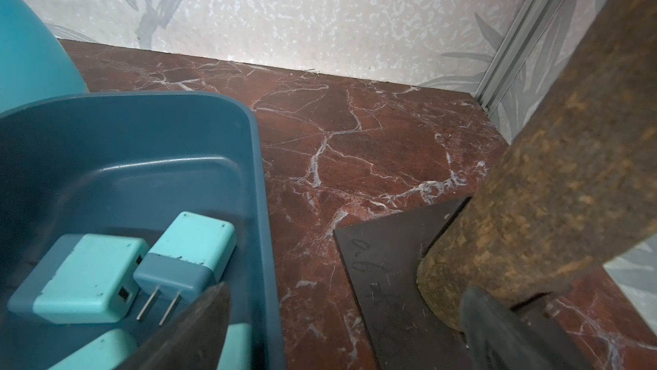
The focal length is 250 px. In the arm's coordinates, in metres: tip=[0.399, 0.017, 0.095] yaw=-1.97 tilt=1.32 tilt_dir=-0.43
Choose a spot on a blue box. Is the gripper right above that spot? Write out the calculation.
Blue box: pixel (152, 132)
Going straight down, the gripper lands at: (325, 358)
Offset right in the picture ~ -0.161 m
Offset up in the picture ~ 0.132 m
Picture right, in the arm's axes = (cos(yaw), sin(yaw)) = (cos(-1.97), sin(-1.97)) = (-0.389, -0.921)
Picture up, in the arm's axes = (-sin(yaw), cos(yaw)) = (0.921, -0.389)
Move = offset right * picture right + offset up * picture up = -0.161 * (-0.389, -0.921) + 0.132 * (0.921, -0.389) = (0.184, 0.097) m
Goal = tip + move = (0.399, 0.017) + (0.184, 0.097) = (0.583, 0.114) m
Distance to move = sqrt(0.184**2 + 0.097**2) = 0.208 m
Lined up (within 0.02 m)? 0.208 >= 0.02, so no
